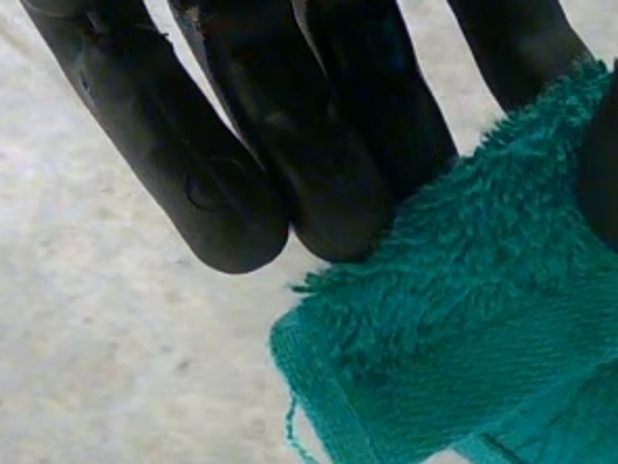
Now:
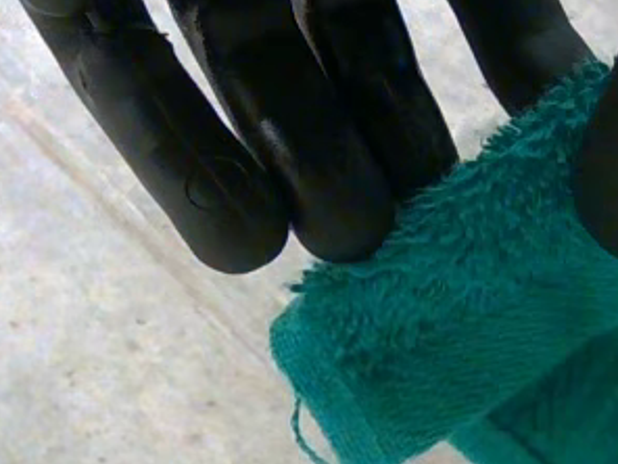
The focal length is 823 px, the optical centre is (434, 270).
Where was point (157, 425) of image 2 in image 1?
[136, 285]
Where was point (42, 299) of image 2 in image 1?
[11, 175]
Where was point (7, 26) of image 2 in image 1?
out of view
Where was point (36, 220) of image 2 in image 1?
out of view
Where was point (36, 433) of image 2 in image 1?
[21, 300]
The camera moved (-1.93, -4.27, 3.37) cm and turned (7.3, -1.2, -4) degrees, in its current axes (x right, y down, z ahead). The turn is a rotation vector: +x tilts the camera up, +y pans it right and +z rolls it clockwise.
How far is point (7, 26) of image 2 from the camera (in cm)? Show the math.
Match in image 1: out of view, so can't triangulate
Estimated depth ≈ 78.7 cm
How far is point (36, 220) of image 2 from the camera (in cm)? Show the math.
Match in image 1: out of view, so can't triangulate
Estimated depth ≈ 72.4 cm
